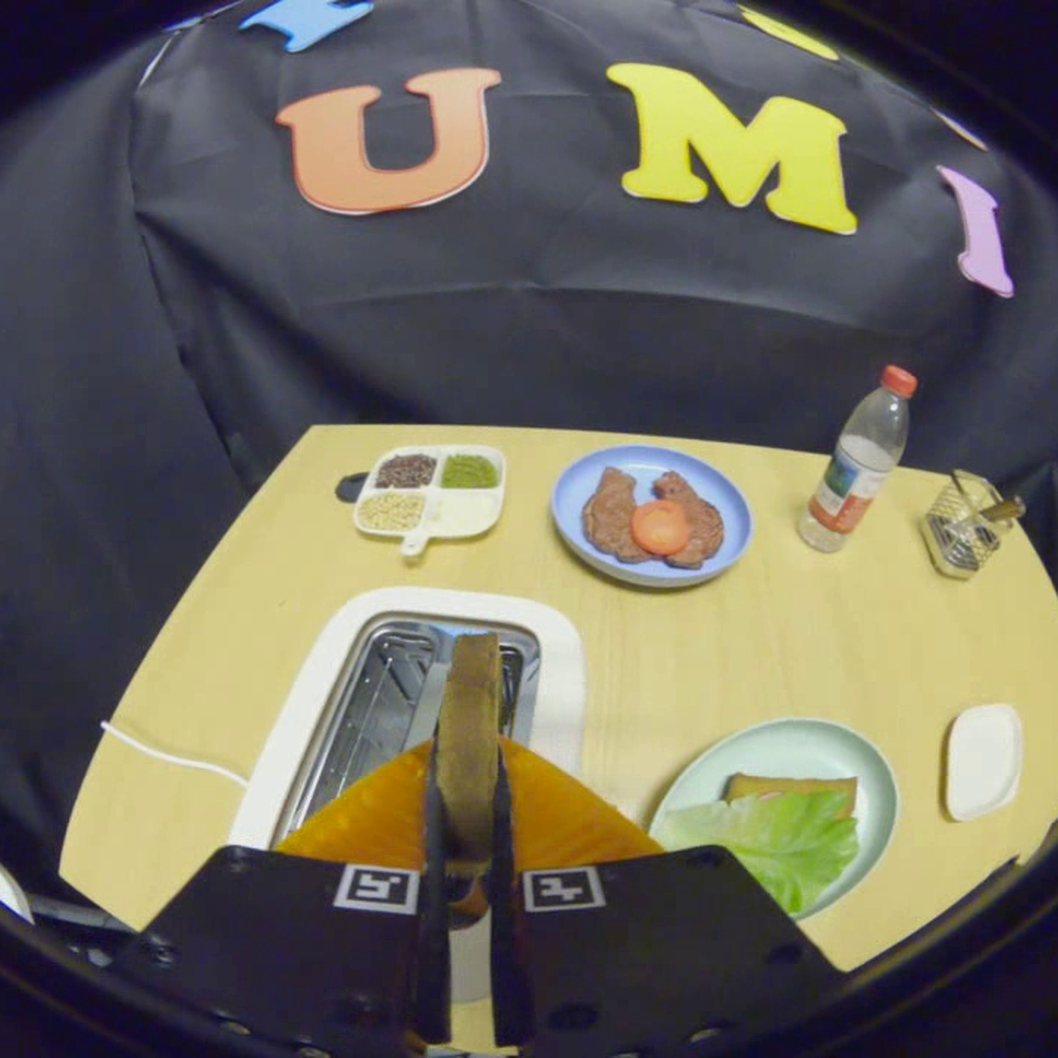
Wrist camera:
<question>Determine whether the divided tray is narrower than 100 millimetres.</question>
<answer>No</answer>
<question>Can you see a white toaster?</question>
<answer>Yes</answer>
